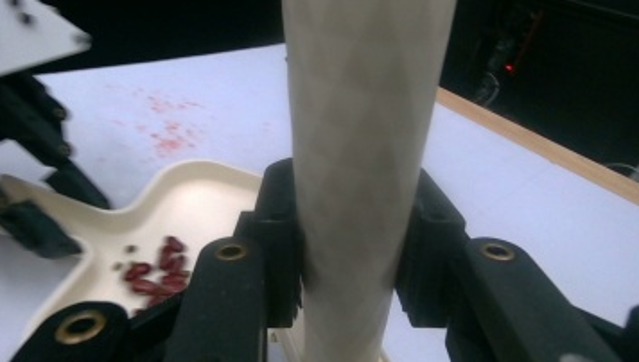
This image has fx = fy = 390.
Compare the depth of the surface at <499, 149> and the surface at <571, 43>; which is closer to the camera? the surface at <499, 149>
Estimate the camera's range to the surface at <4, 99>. 7.6 inches
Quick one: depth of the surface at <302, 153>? 2.8 inches
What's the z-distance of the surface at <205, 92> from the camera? 16.9 inches
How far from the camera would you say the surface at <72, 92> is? 15.2 inches
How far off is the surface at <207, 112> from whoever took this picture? 15.6 inches
